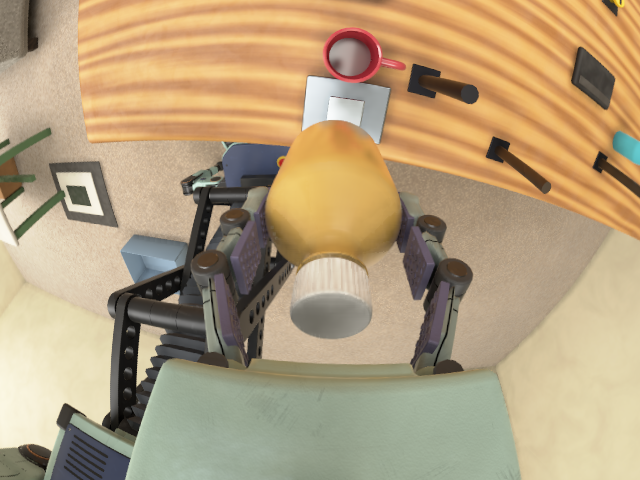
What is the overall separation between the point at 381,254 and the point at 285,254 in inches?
1.84

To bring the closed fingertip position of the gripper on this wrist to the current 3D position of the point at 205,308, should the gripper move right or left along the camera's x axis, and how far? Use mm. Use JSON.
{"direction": "left", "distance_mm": 47}

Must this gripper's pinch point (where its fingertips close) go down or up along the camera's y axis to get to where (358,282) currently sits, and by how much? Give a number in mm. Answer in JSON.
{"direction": "down", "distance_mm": 25}

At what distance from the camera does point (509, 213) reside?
125.1 centimetres

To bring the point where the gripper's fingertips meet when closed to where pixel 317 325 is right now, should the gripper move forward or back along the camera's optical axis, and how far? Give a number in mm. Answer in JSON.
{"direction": "back", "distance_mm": 51}

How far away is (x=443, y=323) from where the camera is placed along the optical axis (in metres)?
0.074

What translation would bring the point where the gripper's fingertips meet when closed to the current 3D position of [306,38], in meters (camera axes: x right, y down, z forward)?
(-0.025, -0.263, 0.149)

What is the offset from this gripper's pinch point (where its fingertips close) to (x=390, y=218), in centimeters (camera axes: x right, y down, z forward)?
(2.5, 0.1, -2.4)

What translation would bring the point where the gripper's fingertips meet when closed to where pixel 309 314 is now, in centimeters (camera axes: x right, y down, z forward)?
(-1.0, 3.5, -5.5)

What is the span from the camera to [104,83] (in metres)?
0.308

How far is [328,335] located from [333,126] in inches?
4.81

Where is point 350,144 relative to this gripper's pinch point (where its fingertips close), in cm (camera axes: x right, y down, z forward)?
(0.8, -3.7, -1.3)

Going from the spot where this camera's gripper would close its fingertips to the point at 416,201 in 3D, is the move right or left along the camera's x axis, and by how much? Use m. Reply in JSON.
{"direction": "right", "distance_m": 0.044}

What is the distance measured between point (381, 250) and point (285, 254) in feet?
0.152

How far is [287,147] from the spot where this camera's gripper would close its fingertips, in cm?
77.5

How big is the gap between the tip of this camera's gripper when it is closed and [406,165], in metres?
1.137

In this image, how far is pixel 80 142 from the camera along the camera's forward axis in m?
1.089

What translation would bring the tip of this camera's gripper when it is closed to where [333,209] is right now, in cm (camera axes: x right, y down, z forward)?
(-0.2, -0.1, -3.5)

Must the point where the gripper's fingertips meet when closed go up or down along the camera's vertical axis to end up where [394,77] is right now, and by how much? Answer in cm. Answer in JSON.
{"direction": "up", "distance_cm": 21.7}

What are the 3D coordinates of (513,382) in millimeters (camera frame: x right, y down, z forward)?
(2112, 1555, 2060)
